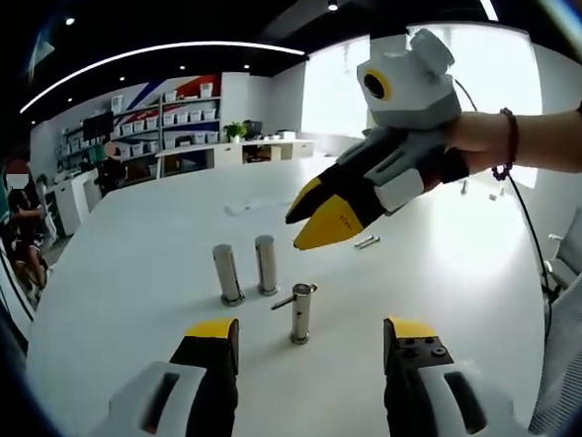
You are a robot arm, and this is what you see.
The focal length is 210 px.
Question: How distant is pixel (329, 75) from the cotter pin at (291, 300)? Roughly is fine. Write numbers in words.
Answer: four hundred thirty-four centimetres

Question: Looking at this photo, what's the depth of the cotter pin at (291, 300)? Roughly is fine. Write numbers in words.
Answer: fourteen centimetres

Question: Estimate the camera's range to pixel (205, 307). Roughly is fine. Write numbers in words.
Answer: twenty centimetres

